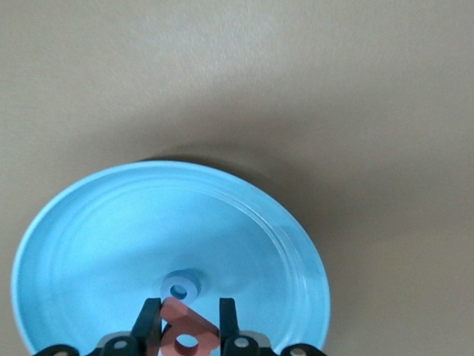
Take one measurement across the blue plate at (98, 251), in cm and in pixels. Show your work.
True size ≈ 17.8 cm
Edges: (16, 259), (318, 255)
Size in pixels = √((318 - 16)² + (259 - 255)²) = 302 px
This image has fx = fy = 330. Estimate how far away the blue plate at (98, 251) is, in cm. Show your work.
Depth = focal length × true size / size in pixels = 330 × 17.8 / 302 = 19.5 cm
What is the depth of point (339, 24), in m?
0.176
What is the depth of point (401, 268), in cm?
21.6
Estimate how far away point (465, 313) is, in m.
0.224
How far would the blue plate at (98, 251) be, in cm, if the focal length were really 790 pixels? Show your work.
Depth = focal length × true size / size in pixels = 790 × 17.8 / 302 = 46.6 cm
